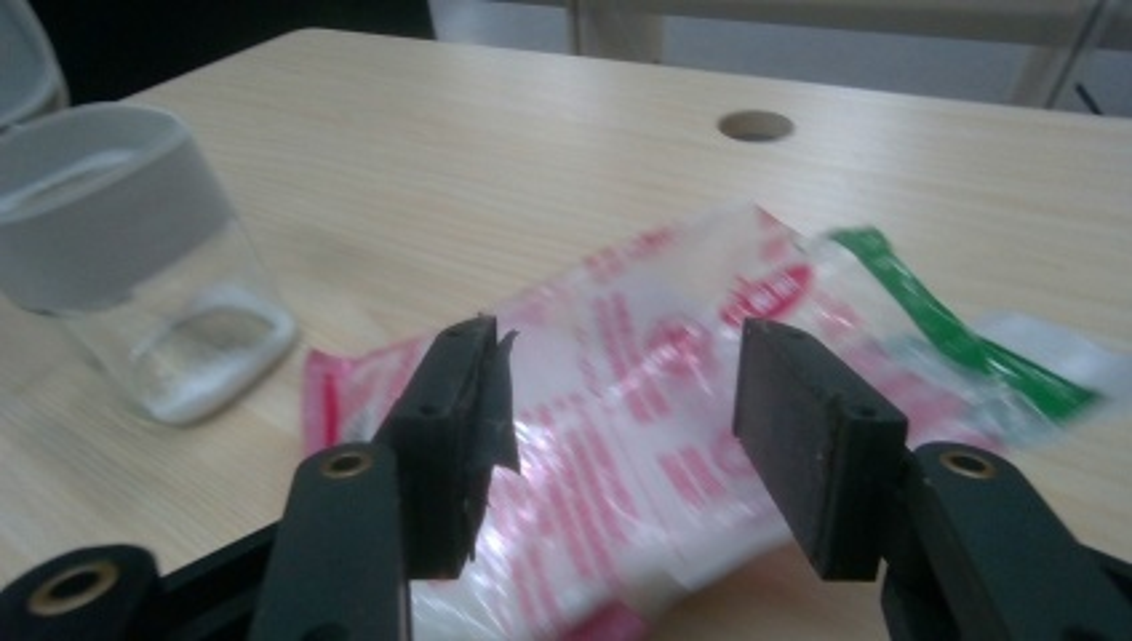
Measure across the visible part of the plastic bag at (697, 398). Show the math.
Real span: about 9.5 cm
Endpoints: (622, 246), (770, 546)
Apparent span = sqrt((770 - 622)^2 + (546 - 246)^2) = 335 px
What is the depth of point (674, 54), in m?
2.00
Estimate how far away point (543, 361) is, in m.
0.17
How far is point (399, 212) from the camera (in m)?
0.35
